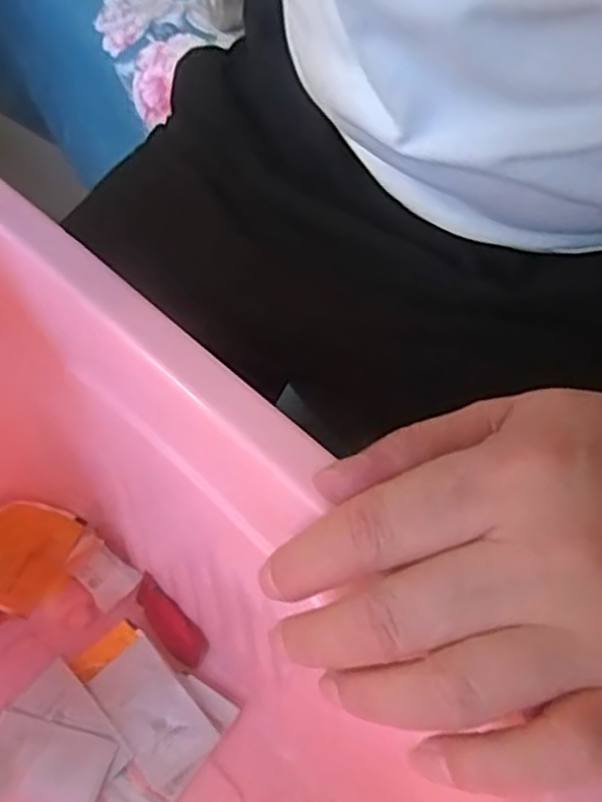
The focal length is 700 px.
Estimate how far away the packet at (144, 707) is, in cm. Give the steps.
Edge pixels: (96, 639), (192, 771)
Actual span ≈ 10.3 cm
Apparent span = √((192 - 96)² + (771 - 639)²) = 163 px
Depth = focal length · actual span / apparent span = 700 · 10.3 / 163 = 44.2 cm
